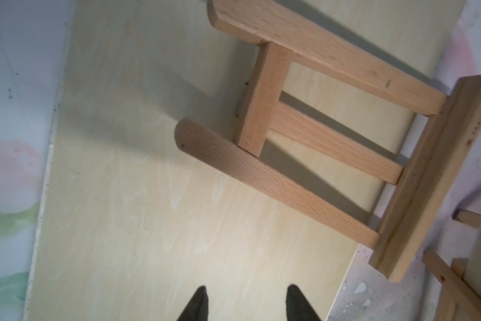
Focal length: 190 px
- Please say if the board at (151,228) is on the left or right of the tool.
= left
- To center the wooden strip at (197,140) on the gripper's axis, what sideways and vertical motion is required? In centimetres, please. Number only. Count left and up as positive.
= +3.1, +5.3
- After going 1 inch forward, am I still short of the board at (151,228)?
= Yep.
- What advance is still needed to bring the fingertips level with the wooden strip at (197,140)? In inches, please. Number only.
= 2.2
